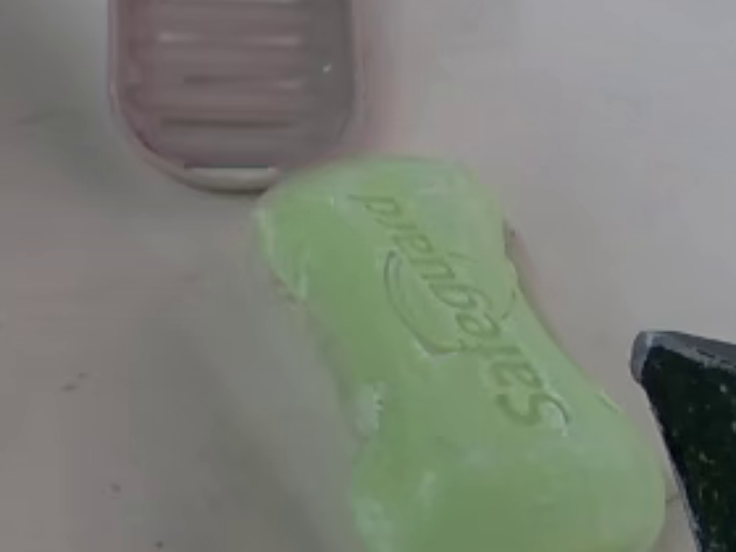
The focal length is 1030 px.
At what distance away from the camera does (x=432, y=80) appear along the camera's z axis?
262 mm

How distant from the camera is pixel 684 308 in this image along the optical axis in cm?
21.4

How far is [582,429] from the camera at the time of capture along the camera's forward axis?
158 mm

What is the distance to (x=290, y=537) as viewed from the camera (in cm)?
15.9

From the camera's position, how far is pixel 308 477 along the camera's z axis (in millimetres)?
168

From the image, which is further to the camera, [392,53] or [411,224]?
[392,53]

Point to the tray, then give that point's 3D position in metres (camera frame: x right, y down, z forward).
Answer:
(222, 24), at (-0.032, -0.055, 0.224)

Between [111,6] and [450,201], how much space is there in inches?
3.44

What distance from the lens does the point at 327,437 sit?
17.5 centimetres

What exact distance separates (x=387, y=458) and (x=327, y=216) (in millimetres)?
50

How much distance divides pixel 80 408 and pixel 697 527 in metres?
0.106

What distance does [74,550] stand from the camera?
151 millimetres

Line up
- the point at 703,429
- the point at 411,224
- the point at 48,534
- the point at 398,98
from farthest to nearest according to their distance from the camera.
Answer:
the point at 398,98
the point at 411,224
the point at 48,534
the point at 703,429

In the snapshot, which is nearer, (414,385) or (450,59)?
(414,385)

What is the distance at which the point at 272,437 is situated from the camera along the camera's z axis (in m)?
0.173

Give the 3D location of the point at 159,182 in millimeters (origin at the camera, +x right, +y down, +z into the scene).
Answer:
(-45, -20, 218)

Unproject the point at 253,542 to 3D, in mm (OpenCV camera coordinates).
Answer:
(-18, 42, 158)

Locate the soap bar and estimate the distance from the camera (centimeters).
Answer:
(458, 377), 16.4 centimeters
